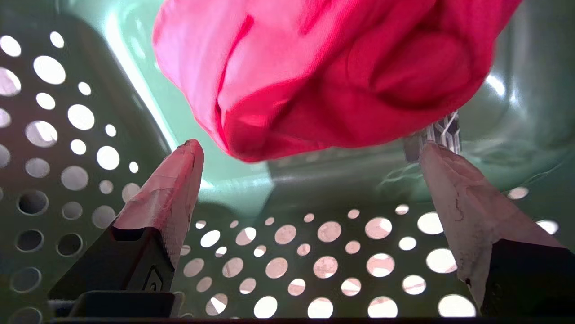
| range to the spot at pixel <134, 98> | 24.9 cm. |
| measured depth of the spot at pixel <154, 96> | 25.4 cm. |
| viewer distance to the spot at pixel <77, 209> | 22.1 cm. |
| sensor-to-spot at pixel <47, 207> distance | 20.6 cm. |
